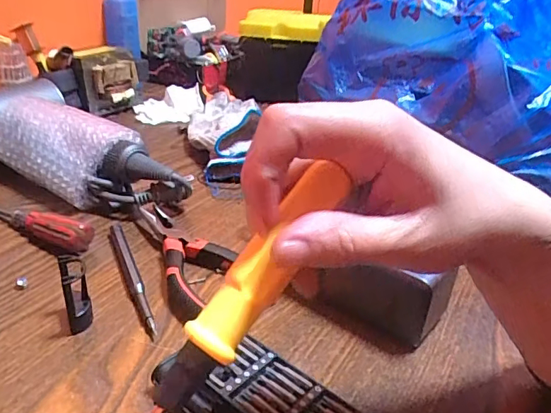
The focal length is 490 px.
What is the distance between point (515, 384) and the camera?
306 millimetres

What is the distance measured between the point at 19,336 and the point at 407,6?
42.1 cm

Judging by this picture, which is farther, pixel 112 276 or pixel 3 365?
pixel 112 276

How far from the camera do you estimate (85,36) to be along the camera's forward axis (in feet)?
3.400

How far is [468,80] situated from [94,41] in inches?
35.48

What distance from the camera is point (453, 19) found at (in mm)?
447

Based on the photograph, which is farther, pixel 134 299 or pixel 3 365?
pixel 134 299

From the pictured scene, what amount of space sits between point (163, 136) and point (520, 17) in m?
0.422

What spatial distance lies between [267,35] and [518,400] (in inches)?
21.18

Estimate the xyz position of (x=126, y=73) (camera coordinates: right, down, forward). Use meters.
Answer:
(-0.210, -0.186, 0.675)

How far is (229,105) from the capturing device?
633 millimetres

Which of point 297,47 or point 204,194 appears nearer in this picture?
point 204,194

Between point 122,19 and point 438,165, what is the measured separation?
0.647 meters

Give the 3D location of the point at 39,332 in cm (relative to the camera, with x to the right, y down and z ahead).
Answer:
(-15.4, 8.3, 31.1)

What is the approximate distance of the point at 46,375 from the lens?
11.08 inches

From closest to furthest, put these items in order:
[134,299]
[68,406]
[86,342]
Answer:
1. [68,406]
2. [86,342]
3. [134,299]

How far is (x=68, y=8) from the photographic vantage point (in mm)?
915

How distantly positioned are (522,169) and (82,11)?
0.820m

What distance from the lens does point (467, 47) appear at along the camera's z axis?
433mm

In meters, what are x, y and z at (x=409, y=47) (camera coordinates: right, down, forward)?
(0.123, -0.146, 0.457)

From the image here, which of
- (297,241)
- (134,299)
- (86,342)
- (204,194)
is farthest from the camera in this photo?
(204,194)

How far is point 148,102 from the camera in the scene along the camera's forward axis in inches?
28.00

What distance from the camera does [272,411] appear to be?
257mm
